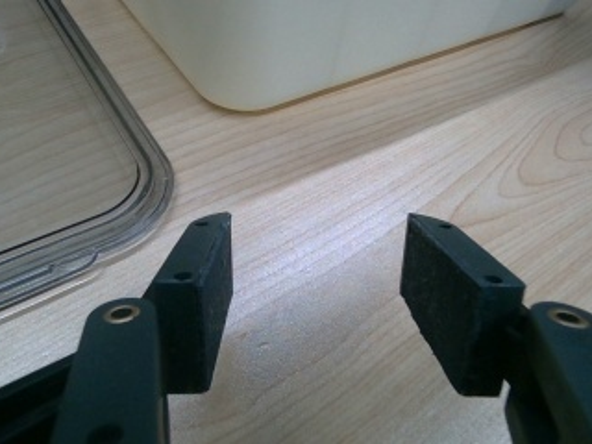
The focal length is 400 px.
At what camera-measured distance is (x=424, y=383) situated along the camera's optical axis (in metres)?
0.115

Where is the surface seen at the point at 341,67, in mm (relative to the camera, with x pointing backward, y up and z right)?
(-185, 71, 21)

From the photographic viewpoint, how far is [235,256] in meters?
0.134

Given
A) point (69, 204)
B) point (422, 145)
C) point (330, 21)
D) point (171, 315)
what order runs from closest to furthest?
point (171, 315) < point (69, 204) < point (330, 21) < point (422, 145)

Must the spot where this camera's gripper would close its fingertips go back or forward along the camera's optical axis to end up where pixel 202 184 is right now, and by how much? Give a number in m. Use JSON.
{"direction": "forward", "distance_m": 0.038}

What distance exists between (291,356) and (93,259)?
0.226 ft

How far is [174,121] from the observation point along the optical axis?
0.171m

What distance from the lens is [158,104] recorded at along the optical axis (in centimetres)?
17.7

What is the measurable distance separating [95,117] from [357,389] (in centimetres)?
14.7

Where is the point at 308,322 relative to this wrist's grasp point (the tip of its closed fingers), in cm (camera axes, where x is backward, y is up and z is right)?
(-0.9, -2.3, -0.1)

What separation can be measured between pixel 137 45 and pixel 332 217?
141mm

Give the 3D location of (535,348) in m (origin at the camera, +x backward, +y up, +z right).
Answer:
(-0.063, -0.020, 0.037)

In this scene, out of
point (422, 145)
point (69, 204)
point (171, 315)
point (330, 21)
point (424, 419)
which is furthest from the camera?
point (422, 145)

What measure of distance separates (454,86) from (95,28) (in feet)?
0.630

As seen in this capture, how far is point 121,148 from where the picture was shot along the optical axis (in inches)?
6.15

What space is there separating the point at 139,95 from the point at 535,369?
0.177m

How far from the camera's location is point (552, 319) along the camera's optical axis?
0.216 ft

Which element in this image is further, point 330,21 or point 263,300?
point 330,21

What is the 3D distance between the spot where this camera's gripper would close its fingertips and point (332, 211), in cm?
3.9

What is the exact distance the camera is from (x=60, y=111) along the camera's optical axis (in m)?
0.165

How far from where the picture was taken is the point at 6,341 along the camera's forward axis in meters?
0.107

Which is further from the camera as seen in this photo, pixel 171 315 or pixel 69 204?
pixel 69 204

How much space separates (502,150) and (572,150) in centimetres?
3.6

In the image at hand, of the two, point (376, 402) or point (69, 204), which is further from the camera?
point (69, 204)

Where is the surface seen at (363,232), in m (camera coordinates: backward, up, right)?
(-0.147, -0.004, 0.024)

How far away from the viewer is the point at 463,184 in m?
0.168

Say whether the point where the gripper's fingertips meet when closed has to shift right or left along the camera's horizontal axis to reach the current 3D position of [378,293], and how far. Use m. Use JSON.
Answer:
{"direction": "right", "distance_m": 0.022}
